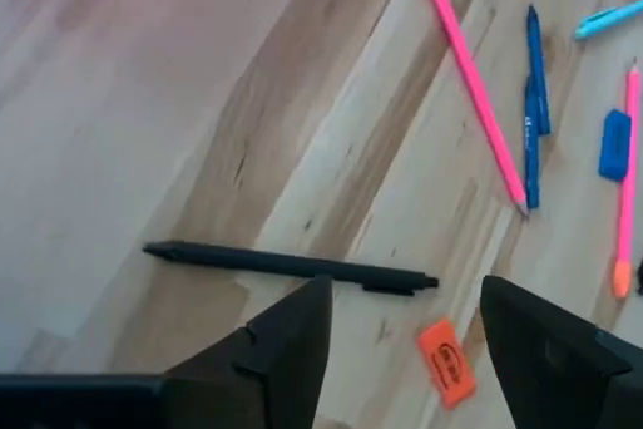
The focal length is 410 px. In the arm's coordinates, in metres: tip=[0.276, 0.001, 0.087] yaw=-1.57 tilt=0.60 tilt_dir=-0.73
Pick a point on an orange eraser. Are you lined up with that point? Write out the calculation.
Orange eraser: pixel (454, 379)
Where the gripper would land if lowered vertically: (313, 280)
Error right in the image ~ 0.081 m
Error up in the image ~ -0.058 m
Image right, in the arm's axes = (cos(yaw), sin(yaw)) = (cos(-1.57), sin(-1.57)) = (0.001, -1.000)
Image up, in the arm's axes = (-sin(yaw), cos(yaw)) = (1.000, 0.001)
Move = error right * image right + error up * image up = 0.081 * (0.001, -1.000) + (-0.058) * (1.000, 0.001) = (-0.058, -0.081) m
New position = tip + move = (0.276, 0.001) + (-0.058, -0.081) = (0.218, -0.080) m
Distance to move = sqrt((-0.058)**2 + (-0.081)**2) = 0.100 m
Lined up (within 0.02 m)? 0.100 >= 0.02, so no
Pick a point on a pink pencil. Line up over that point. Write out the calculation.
Pink pencil: pixel (468, 65)
Where the gripper would land if lowered vertically: (313, 280)
Error right in the image ~ 0.094 m
Error up in the image ~ 0.128 m
Image right, in the arm's axes = (cos(yaw), sin(yaw)) = (cos(-1.57), sin(-1.57)) = (0.001, -1.000)
Image up, in the arm's axes = (-sin(yaw), cos(yaw)) = (1.000, 0.001)
Move = error right * image right + error up * image up = 0.094 * (0.001, -1.000) + 0.128 * (1.000, 0.001) = (0.128, -0.094) m
New position = tip + move = (0.276, 0.001) + (0.128, -0.094) = (0.404, -0.093) m
Distance to move = sqrt(0.128**2 + (-0.094)**2) = 0.159 m
Already lined up (within 0.02 m)? 0.159 >= 0.02, so no
